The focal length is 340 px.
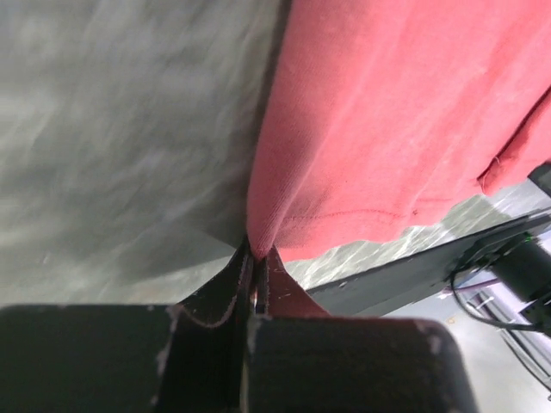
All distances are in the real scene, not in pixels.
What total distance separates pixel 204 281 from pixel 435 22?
0.136 metres

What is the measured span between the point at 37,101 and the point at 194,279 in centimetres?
9.7

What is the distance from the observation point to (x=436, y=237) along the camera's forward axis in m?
0.281

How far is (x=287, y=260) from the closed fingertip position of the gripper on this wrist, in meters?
0.025

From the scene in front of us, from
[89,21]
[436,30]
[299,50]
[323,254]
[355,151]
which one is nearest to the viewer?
[89,21]

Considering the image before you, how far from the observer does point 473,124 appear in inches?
6.60

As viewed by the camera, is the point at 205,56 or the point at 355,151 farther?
the point at 355,151

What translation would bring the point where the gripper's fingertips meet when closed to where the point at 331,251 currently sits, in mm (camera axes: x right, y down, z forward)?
(40, 8, 49)

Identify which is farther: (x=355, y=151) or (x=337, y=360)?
(x=355, y=151)

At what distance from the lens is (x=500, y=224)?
0.361 meters

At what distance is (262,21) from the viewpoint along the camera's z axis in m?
0.082

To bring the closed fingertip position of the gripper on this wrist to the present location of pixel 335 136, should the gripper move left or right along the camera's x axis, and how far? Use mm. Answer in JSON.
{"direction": "right", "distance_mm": 29}

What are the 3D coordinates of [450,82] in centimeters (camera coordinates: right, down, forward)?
(7.2, -5.1, 13.5)

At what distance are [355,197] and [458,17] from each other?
80 mm

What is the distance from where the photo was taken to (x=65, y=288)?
0.377ft

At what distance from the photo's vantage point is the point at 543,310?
0.361m

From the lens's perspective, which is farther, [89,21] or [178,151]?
[178,151]

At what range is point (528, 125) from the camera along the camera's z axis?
7.69 inches

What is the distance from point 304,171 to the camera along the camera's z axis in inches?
4.64

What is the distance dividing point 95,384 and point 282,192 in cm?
9.3

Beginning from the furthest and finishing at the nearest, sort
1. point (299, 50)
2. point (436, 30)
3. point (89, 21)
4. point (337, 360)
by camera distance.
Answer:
point (436, 30), point (299, 50), point (89, 21), point (337, 360)

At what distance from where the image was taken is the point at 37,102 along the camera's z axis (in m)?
0.071

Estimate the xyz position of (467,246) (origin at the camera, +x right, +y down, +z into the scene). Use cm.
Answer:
(20.2, 4.0, 35.0)

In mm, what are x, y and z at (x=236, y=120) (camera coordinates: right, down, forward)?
(-11, -26, 100)

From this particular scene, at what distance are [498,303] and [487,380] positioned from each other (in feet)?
0.946

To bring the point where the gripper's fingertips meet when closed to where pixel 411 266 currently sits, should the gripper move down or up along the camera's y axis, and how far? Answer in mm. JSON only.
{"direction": "down", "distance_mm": 34}

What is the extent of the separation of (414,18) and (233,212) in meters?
0.089
